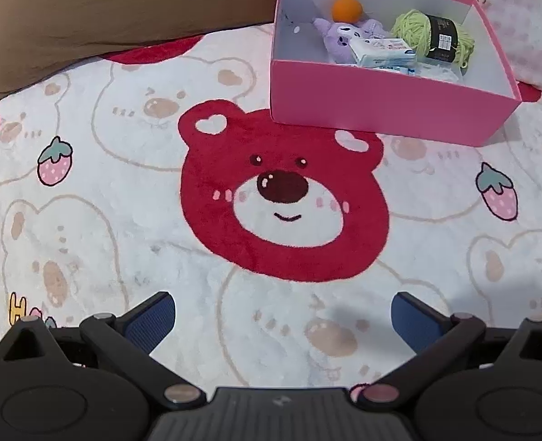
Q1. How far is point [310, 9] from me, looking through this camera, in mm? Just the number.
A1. 431

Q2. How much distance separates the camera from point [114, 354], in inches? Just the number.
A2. 2.9

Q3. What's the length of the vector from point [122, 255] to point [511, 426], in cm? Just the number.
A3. 35.1

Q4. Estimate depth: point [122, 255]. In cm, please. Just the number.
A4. 33.1

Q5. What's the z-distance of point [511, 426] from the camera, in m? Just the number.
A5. 0.042

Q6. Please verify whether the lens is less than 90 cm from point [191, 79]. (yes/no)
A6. yes

